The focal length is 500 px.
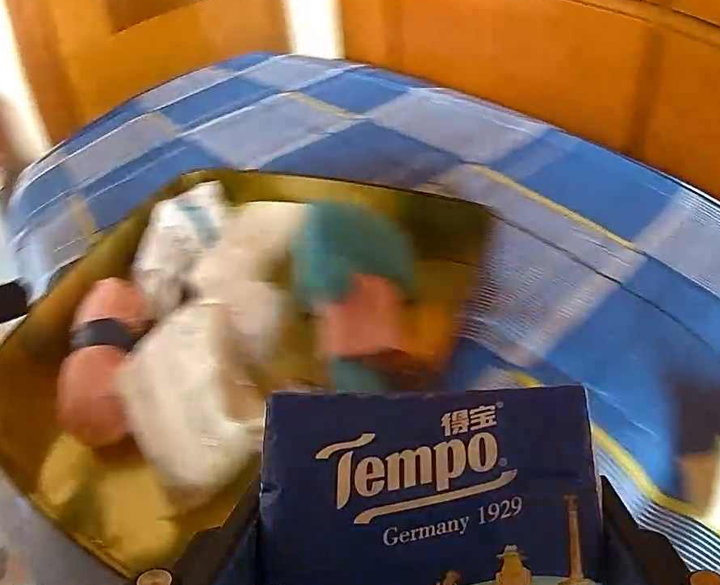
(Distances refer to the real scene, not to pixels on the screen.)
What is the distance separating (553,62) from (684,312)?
32.0cm

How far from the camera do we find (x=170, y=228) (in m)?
0.341

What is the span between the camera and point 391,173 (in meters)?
0.436

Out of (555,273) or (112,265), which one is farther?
(112,265)

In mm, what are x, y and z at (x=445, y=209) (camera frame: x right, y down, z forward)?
(53, -53, 309)

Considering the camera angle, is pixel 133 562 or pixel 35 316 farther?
pixel 35 316

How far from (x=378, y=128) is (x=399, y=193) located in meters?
0.216

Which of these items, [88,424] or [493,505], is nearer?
[493,505]

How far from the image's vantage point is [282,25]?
1.759 m

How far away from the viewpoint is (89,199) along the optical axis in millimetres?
504

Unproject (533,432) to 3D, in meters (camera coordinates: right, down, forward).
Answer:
(0.035, 0.028, 0.093)

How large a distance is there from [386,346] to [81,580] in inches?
8.25

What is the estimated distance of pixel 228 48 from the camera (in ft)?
5.539

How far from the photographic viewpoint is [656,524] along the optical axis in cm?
18.7

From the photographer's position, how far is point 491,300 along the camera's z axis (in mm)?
305

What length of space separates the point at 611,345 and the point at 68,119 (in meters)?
1.788

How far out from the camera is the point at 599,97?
1.434ft
